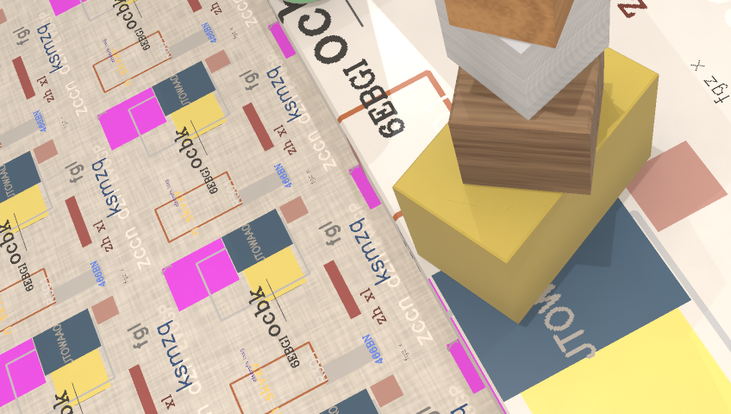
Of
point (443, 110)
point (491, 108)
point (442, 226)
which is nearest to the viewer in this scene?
point (491, 108)

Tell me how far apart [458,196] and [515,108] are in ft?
0.20

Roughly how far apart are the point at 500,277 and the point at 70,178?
1.00m

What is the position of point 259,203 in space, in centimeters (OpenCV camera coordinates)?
(-13.0, -0.5, 124.7)

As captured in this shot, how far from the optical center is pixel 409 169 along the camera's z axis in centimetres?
42.7

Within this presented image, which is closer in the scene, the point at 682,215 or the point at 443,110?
the point at 682,215

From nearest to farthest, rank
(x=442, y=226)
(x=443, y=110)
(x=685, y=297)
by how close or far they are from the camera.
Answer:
(x=442, y=226), (x=685, y=297), (x=443, y=110)

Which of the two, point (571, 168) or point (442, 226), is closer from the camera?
point (571, 168)

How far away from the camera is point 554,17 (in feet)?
1.03

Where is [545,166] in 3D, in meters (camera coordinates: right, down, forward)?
(0.069, -0.015, 0.391)

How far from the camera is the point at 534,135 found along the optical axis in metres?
0.37

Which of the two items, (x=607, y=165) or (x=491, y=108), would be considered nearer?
(x=491, y=108)

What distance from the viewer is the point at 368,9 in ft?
1.84

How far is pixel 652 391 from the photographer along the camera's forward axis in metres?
0.44

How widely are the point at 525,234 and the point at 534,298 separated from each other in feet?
0.22

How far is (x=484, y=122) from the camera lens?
1.217 feet

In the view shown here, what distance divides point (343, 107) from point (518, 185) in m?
0.15

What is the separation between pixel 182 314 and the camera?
1.20 meters

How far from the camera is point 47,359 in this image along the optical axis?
3.973ft

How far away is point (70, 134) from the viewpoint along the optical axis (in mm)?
1351

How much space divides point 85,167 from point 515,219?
3.307ft

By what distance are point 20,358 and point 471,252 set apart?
0.93 metres

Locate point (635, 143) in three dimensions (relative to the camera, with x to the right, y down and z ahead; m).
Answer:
(0.120, -0.028, 0.454)
